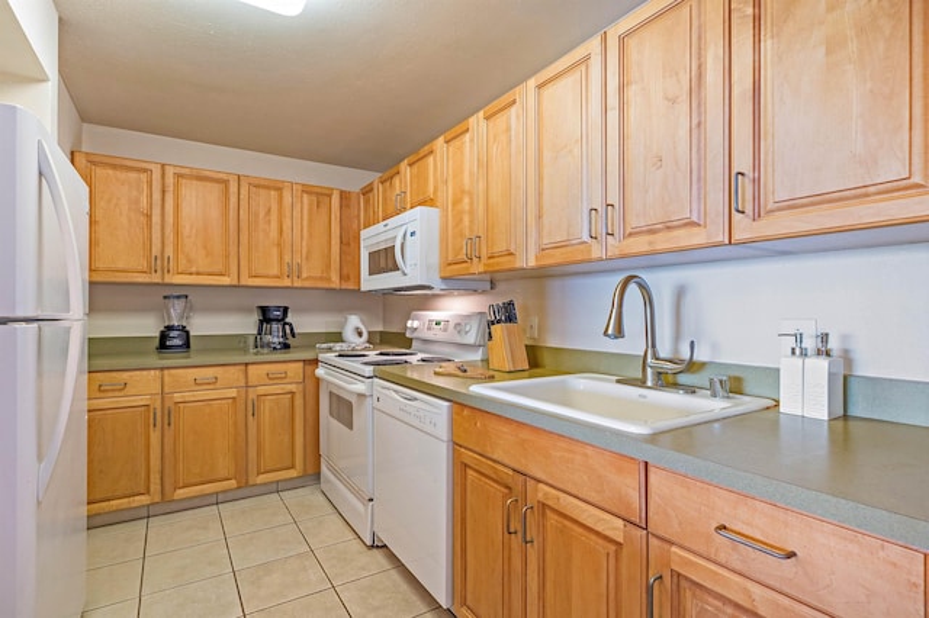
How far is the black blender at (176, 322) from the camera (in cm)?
294.1
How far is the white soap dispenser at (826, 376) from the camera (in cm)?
115.4
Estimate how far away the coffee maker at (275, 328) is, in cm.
315.6
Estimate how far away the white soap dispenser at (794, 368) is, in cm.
121.0
